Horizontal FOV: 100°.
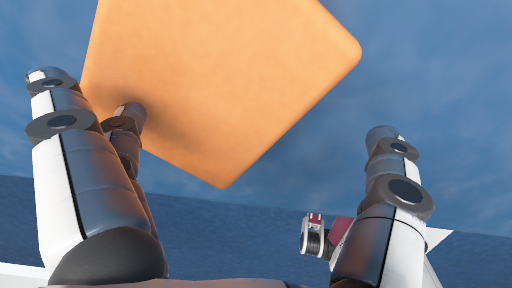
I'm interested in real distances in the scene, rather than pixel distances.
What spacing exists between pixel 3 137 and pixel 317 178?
41.1cm

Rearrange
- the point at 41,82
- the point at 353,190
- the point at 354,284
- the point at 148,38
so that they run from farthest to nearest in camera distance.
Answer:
the point at 353,190 → the point at 148,38 → the point at 41,82 → the point at 354,284

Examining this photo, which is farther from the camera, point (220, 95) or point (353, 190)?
point (353, 190)

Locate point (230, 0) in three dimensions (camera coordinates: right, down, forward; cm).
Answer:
(-1.1, -6.3, 9.6)

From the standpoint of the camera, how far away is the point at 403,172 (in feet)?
0.315

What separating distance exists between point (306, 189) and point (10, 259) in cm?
382.6

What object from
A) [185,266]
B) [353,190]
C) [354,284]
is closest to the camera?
[354,284]

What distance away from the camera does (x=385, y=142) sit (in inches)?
4.52

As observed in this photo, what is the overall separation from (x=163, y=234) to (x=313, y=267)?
138.2 cm

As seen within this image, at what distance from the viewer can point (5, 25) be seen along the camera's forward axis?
0.197m

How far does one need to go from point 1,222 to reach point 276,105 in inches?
120.01

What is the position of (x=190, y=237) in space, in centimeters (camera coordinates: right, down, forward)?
(-56.0, 79.9, 185.9)

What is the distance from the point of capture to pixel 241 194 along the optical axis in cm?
31.4

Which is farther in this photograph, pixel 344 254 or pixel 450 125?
pixel 450 125

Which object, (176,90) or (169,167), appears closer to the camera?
(176,90)

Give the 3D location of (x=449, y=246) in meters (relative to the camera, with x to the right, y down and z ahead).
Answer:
(1.452, 0.769, 1.632)

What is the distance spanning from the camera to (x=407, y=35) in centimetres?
17.6

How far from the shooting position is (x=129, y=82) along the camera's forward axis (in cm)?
12.3

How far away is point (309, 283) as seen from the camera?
222.9cm

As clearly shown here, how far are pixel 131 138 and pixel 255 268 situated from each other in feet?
7.726

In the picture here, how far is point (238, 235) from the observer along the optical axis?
1778mm

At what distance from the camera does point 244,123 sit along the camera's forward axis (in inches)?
5.27
